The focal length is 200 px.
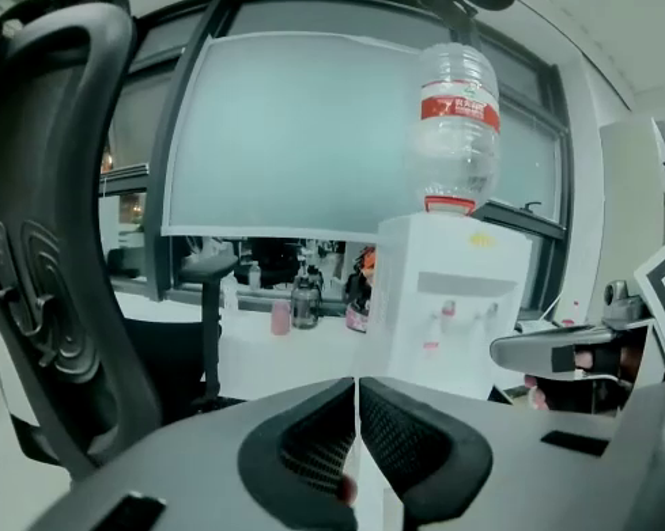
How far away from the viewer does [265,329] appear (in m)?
0.812

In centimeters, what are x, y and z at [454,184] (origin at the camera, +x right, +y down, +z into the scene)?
(25.0, -17.4, 36.9)

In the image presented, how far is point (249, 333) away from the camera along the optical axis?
0.766 m

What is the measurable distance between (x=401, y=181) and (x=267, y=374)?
3.339 feet

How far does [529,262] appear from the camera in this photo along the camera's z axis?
1182 millimetres

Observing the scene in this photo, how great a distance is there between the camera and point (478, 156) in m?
0.335

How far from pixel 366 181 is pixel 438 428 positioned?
1.020 meters

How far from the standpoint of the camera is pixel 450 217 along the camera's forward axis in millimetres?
317

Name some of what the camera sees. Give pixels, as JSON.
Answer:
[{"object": "upturned clear bottle", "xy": [456, 121]}, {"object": "white water dispenser", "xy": [448, 298]}, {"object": "black office chair", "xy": [38, 246]}]

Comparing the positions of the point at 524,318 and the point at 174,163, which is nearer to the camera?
the point at 174,163

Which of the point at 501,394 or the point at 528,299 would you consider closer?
the point at 501,394

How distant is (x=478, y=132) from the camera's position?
32.3 cm

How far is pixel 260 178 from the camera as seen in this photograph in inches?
36.76

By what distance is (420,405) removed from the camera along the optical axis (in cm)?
6.8

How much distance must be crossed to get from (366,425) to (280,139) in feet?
3.617

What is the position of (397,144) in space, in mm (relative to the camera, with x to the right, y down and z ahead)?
(314, -611, 917)

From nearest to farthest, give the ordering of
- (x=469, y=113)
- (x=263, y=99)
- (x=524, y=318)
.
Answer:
(x=469, y=113), (x=263, y=99), (x=524, y=318)

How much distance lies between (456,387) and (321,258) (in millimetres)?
839
